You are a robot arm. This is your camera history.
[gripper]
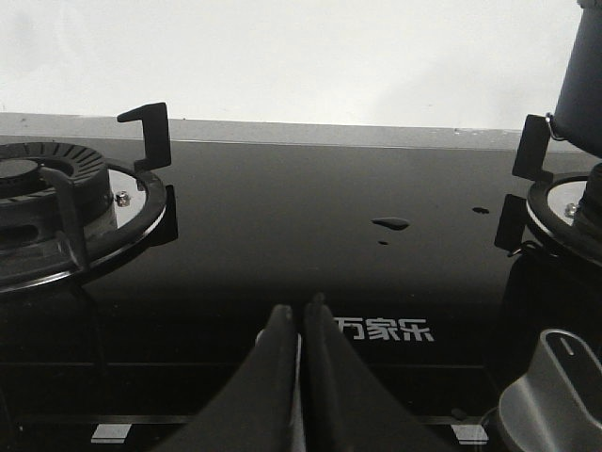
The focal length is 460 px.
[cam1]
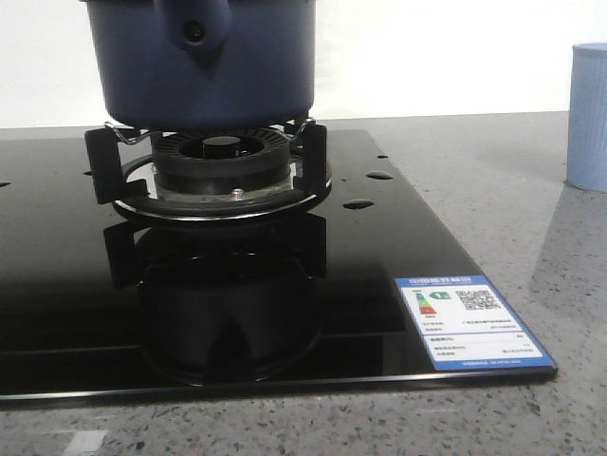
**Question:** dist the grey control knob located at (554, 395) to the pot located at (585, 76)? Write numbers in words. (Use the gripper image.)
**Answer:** Twenty-one centimetres.

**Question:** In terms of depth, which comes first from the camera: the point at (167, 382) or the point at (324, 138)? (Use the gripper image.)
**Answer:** The point at (167, 382).

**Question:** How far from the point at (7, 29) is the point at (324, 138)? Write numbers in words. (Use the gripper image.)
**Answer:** Thirty-five centimetres.

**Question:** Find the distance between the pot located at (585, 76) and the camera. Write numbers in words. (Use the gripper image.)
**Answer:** Twenty-eight centimetres.

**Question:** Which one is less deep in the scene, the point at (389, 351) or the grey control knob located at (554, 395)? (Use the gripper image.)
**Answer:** The grey control knob located at (554, 395).

